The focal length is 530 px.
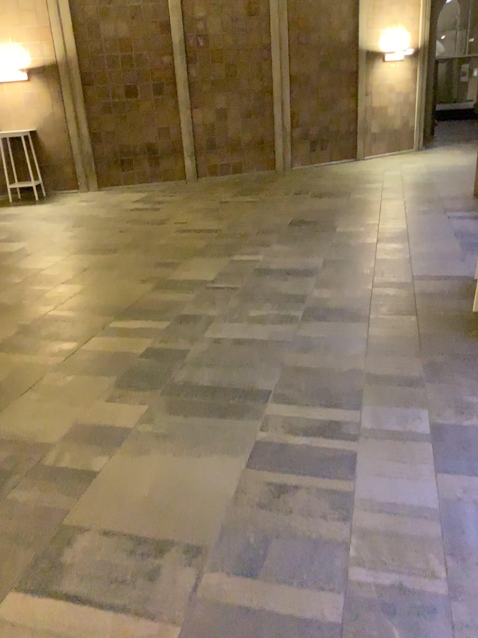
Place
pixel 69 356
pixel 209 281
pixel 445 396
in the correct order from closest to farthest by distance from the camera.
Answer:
pixel 445 396, pixel 69 356, pixel 209 281

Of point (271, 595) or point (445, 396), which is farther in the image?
point (445, 396)

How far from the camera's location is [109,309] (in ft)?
13.4

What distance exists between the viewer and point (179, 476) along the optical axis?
2.19 m

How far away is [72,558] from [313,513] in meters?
0.86

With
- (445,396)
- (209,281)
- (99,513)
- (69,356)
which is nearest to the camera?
(99,513)

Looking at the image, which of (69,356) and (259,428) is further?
(69,356)

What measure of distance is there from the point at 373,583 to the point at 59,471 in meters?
1.34

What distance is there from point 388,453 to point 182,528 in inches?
36.2

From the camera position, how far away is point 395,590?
63.9 inches

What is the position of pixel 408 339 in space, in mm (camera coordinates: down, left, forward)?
(166, -1050, 3262)

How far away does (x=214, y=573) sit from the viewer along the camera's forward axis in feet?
5.66

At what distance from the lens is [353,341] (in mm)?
3270

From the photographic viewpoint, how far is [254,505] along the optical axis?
1998 millimetres

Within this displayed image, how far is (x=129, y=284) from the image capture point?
4.62 meters

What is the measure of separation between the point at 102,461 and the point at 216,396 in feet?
2.32

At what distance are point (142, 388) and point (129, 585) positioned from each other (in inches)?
51.5

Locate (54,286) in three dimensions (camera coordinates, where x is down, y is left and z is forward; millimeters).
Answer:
(-225, 1625, 4699)

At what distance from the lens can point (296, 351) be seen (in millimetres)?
3205

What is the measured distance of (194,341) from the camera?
3.44 metres

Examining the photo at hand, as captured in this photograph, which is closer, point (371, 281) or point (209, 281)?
point (371, 281)

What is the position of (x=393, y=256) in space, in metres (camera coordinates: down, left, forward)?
(-0.50, -1.41, 4.82)

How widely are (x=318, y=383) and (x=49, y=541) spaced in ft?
4.95
